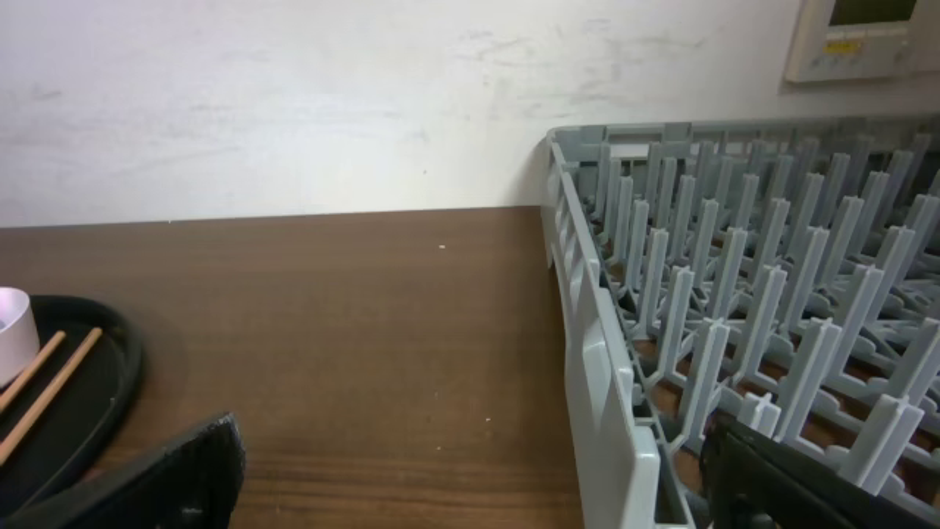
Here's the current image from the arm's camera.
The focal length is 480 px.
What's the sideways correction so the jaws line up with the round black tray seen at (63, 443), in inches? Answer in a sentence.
Taken left-right from the claw, the round black tray seen at (63, 443) is located 10.5 inches left.
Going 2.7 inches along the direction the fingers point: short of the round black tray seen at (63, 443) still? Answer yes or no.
yes
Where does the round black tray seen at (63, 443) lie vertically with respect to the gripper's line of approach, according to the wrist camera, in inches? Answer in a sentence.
Aligning the fingers with the round black tray seen at (63, 443), as seen in the wrist camera, takes a vertical move of 6.5 inches down.
